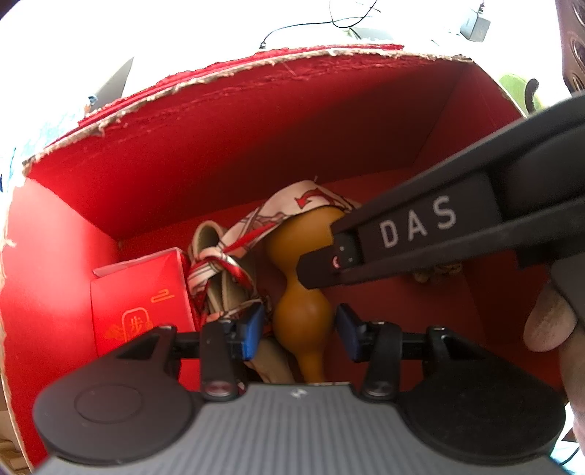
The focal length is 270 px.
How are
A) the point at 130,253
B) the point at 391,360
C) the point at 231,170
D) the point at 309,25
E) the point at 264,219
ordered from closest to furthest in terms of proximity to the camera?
the point at 391,360, the point at 264,219, the point at 231,170, the point at 130,253, the point at 309,25

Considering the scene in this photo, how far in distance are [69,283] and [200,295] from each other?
94mm

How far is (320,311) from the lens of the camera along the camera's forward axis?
0.524 feet

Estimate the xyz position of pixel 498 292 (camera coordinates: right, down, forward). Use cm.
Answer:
(14.9, 3.7, 16.4)

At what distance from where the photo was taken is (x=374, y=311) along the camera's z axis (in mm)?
196

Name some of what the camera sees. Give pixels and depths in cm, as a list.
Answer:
- small red carton (143, 300): 14.8 cm
- red box (227, 146): 15.4 cm

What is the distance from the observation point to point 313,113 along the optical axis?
14.9 cm

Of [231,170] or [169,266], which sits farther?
[231,170]

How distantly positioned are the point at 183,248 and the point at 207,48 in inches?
13.24

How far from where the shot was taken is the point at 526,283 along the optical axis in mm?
133

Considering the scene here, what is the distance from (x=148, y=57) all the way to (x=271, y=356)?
1.632 feet

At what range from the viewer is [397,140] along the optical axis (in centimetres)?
19.6

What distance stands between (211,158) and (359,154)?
113 mm

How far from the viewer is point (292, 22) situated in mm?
363

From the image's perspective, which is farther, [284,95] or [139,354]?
[284,95]

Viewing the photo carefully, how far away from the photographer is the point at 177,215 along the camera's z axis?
20.7cm

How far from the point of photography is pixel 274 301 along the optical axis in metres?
0.177

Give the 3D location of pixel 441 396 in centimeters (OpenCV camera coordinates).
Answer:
(3.5, 3.8, 5.3)
